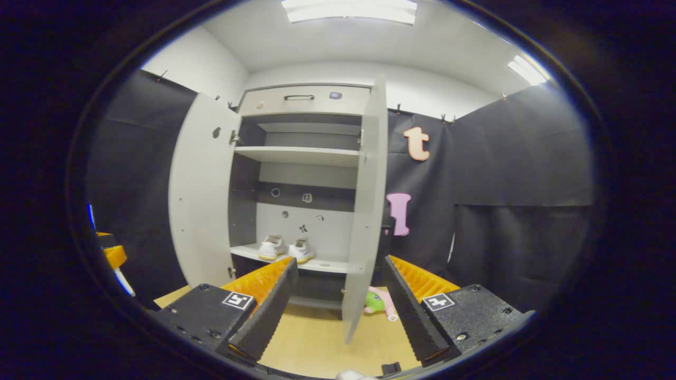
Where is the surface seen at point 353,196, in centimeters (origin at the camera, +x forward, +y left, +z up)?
(80.8, -6.6, -1.4)

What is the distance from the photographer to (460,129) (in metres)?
0.942

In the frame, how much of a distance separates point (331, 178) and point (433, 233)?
0.854 m

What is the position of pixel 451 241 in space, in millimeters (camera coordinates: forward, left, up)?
(1038, -856, -410)

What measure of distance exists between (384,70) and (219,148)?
158.6 centimetres

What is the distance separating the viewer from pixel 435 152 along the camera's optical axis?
1054 mm

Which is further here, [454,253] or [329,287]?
[454,253]

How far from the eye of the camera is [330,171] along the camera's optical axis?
2.671 ft

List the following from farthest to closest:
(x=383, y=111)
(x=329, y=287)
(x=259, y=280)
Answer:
1. (x=329, y=287)
2. (x=383, y=111)
3. (x=259, y=280)

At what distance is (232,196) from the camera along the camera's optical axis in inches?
22.57

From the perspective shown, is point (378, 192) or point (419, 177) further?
point (419, 177)

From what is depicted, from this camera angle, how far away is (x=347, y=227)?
0.804 metres

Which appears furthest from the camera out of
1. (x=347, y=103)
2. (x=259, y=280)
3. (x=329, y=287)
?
(x=329, y=287)

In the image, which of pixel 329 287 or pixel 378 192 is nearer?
pixel 378 192

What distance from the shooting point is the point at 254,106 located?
53.0cm

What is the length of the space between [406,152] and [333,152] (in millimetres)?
743

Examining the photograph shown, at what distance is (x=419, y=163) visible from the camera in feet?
3.495

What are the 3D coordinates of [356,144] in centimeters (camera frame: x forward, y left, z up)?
(80.2, -8.7, 27.8)

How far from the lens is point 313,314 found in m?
0.569

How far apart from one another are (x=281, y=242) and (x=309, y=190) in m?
0.319

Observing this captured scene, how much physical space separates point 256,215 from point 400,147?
1.025 meters

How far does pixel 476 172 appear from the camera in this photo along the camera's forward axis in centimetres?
82.7

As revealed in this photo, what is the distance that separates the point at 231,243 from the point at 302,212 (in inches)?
15.12
